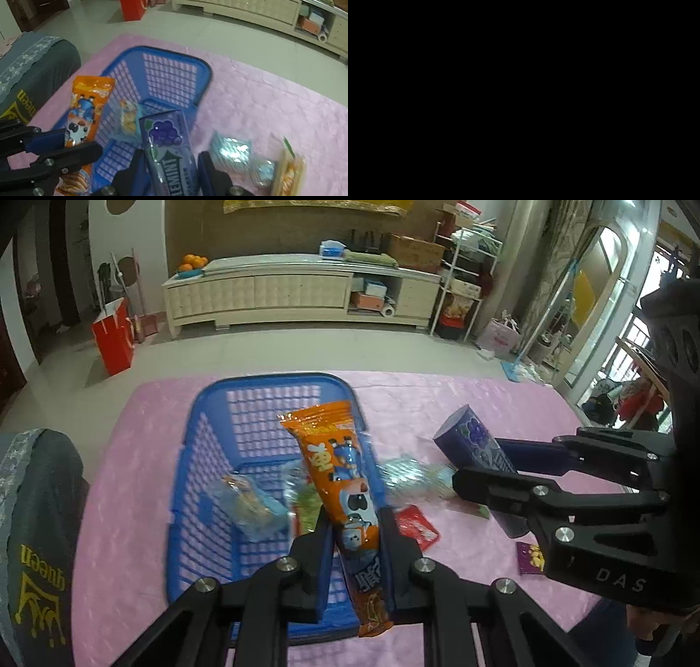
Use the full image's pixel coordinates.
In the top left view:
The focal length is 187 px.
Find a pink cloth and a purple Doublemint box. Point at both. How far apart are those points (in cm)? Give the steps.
Pink cloth: pixel (323, 144), depth ≈ 30.1 cm
Purple Doublemint box: pixel (170, 168), depth ≈ 10.3 cm
Difference across the image ≈ 33.5 cm
Depth difference = 30.1 - 10.3 = 19.8 cm
Distance = sqrt(difference across the image^2 + depth difference^2) = sqrt(33.5^2 + 19.8^2) = 38.9 cm
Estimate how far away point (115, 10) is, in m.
1.838
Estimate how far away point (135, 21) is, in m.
1.577
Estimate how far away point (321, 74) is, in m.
0.998
